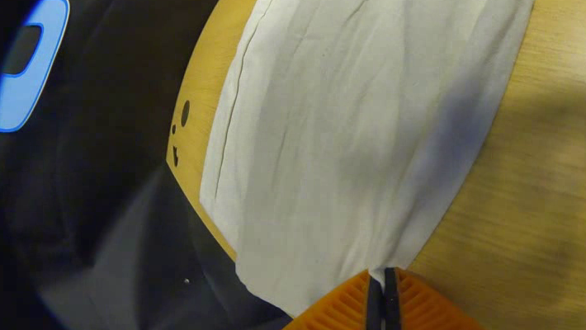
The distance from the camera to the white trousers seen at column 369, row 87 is 15.4 cm.
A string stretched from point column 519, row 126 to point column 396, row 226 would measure 9.0 cm.
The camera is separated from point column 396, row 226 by 13.5 cm.
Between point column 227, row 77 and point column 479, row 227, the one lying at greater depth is point column 227, row 77.
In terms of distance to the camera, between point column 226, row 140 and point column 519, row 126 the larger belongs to point column 226, row 140.
